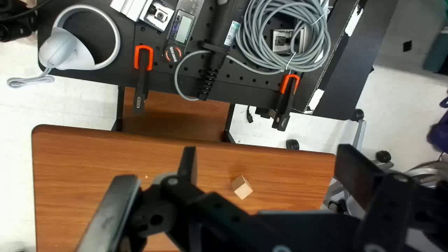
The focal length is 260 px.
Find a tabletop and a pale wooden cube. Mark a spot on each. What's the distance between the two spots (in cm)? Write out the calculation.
Tabletop: at (70, 175), depth ~ 46.5 cm
Pale wooden cube: at (242, 187), depth ~ 51.2 cm
Gap across the image ~ 31.6 cm
Depth gap = 51.2 - 46.5 = 4.7 cm
Distance = sqrt(gap across the image**2 + depth gap**2) = sqrt(31.6**2 + 4.7**2) = 31.9 cm
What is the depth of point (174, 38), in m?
0.420
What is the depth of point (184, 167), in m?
0.126
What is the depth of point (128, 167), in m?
0.480
